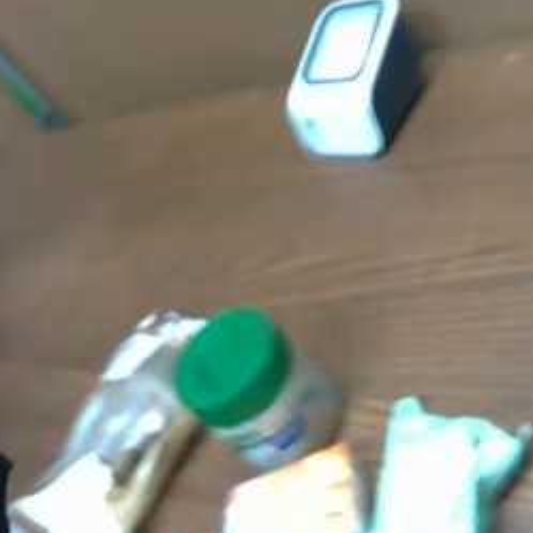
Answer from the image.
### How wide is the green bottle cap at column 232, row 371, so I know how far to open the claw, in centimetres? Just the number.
6.1

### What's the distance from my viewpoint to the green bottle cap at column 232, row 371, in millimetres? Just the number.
370

